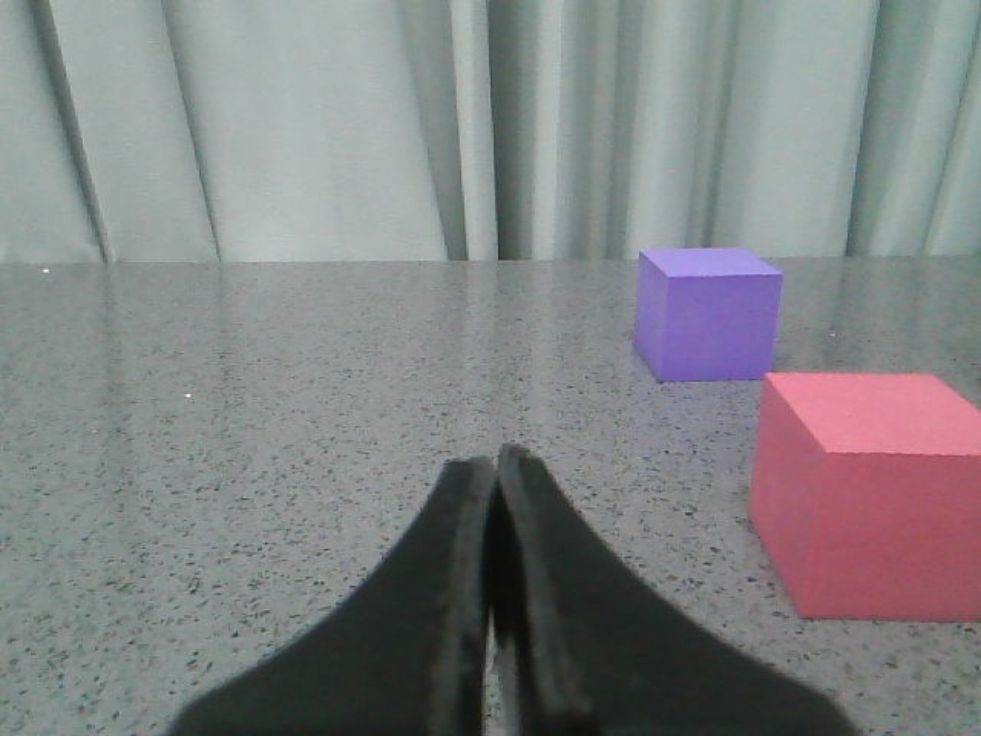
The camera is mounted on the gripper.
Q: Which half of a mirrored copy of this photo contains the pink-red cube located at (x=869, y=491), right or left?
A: Left.
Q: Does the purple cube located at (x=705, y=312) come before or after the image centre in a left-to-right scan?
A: After.
